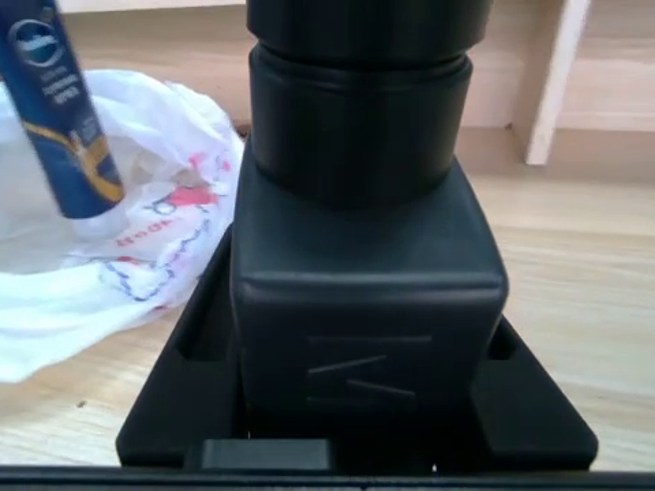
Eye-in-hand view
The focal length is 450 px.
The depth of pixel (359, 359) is 0.064 metres.
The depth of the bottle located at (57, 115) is 0.309 metres.
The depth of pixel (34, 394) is 0.249 metres.
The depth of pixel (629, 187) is 0.414 metres.
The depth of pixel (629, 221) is 0.373 metres.
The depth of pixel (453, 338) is 0.063 metres.
